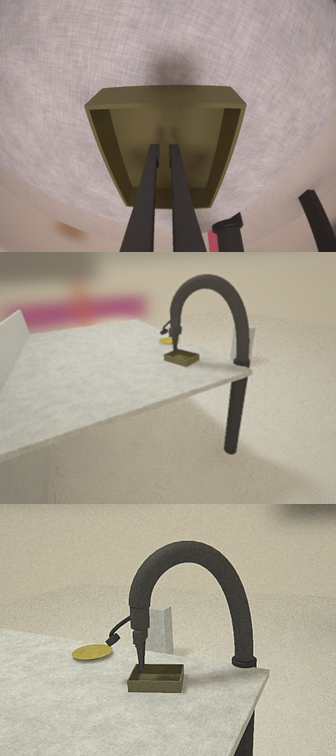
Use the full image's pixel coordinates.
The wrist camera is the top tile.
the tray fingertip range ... 4.8 centimeters
